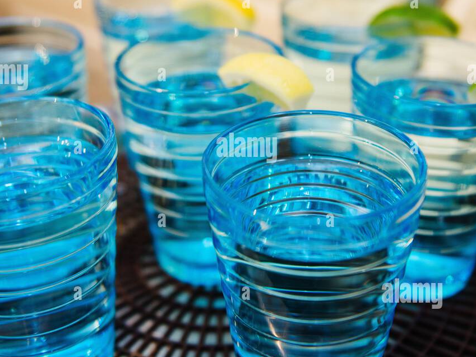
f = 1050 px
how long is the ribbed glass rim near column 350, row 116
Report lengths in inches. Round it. 3 inches end to end.
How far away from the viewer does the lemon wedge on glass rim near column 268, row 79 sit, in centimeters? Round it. Estimated at 43 centimeters.
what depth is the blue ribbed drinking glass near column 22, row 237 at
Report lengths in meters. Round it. Somewhere near 0.38 meters.
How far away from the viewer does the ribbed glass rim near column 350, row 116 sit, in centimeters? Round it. The ribbed glass rim near column 350, row 116 sits about 41 centimeters away.
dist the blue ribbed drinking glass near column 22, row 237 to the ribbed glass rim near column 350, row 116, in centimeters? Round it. My estimate is 13 centimeters.
